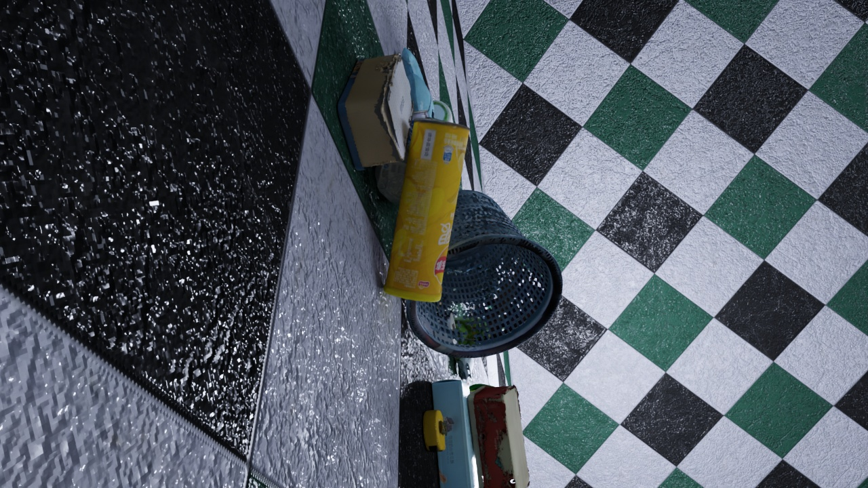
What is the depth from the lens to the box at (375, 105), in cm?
74.4
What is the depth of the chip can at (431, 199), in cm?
75.0
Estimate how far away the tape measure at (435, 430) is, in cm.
89.7
